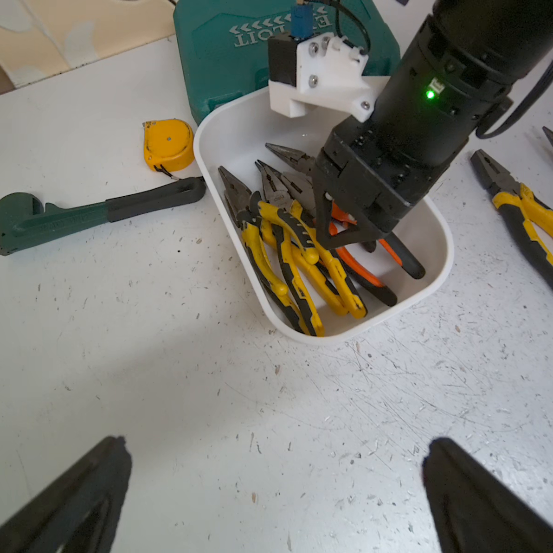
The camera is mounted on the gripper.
Prompt: The storage box at (x=436, y=231), relative to the gripper: left side or right side?
Response: right

Prompt: The case at (x=219, y=62), relative to the gripper: left side or right side?
Response: left

Prompt: The pipe wrench at (x=65, y=214), relative to the gripper: left side or right side?
Response: left

